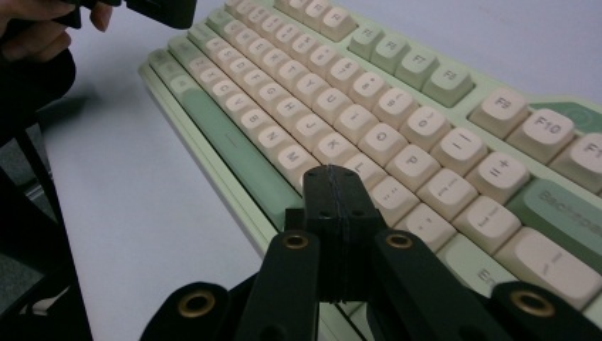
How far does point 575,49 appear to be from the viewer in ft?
0.625

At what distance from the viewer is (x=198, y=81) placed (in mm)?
213

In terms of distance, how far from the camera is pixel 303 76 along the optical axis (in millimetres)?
186

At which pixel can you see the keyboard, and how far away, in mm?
(398, 107), 152 mm

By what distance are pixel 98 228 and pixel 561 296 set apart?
23.5cm

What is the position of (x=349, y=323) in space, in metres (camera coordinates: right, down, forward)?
(0.019, 0.058, 0.116)

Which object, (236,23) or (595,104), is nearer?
(595,104)

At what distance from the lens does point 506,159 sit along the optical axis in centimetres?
12.5

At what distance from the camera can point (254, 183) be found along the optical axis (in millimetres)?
155

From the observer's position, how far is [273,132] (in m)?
0.168

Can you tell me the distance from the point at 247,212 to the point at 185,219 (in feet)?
0.181

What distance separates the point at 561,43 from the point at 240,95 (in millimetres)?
206

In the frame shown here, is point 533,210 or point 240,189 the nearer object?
point 533,210

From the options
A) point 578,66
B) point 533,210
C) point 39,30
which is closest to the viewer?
point 533,210

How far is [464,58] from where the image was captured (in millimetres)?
206

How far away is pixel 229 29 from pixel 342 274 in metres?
0.216

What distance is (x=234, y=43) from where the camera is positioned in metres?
0.225

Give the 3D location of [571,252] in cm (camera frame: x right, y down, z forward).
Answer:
(9.5, 2.9, 10.7)
